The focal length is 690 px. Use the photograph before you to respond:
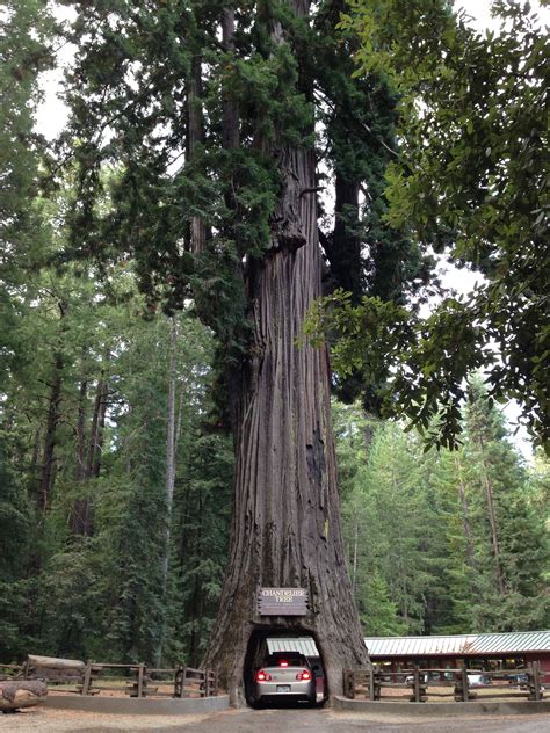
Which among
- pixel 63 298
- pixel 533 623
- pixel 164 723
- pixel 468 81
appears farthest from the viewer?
pixel 533 623

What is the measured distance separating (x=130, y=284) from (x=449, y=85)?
25747 millimetres

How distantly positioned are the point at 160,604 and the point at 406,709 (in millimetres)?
13647

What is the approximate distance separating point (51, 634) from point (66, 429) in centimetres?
1036

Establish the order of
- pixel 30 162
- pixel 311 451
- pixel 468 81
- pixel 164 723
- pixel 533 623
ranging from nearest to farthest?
pixel 468 81, pixel 164 723, pixel 311 451, pixel 30 162, pixel 533 623

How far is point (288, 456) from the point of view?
478 inches

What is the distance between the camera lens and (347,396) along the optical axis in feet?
58.0

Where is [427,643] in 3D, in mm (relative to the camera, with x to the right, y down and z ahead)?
(6607, 11982, 29688)

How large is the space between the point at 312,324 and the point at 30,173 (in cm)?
1419

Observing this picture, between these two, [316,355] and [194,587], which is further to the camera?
[194,587]

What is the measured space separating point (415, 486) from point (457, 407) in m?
43.6

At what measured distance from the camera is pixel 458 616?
40.5 meters

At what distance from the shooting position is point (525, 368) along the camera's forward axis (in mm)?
4762

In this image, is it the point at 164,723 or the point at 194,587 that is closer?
the point at 164,723

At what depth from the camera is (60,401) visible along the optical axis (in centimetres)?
2888

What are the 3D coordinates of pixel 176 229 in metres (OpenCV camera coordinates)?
(-1.69, -2.36, 11.79)

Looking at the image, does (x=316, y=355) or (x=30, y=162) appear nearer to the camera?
(x=316, y=355)

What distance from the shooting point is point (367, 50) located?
16.9 feet

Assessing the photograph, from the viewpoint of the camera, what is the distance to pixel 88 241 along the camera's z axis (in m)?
15.6

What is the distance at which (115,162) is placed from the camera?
13289 millimetres

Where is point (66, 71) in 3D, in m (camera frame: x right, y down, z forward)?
(-4.17, -5.92, 13.74)

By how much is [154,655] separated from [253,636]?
37.7 feet

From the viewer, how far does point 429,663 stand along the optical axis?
2945cm
